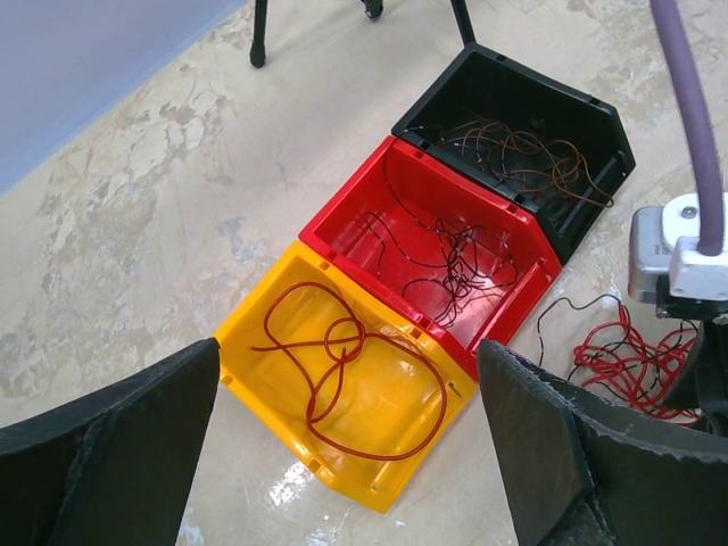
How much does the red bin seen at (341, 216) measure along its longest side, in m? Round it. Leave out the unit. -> 0.18
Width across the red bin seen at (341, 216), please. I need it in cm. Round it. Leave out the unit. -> 12
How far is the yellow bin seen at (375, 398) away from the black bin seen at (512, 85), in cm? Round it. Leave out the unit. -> 30
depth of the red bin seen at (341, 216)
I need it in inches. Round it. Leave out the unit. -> 15
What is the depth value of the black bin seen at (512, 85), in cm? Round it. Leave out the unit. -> 40
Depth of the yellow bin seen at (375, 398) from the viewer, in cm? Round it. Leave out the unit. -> 38
